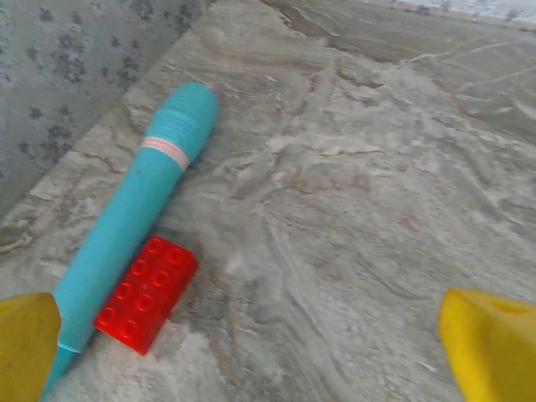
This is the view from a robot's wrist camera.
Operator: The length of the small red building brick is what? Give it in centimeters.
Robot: 6.3
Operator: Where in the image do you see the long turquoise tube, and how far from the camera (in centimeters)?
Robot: column 136, row 219, 24.4 cm
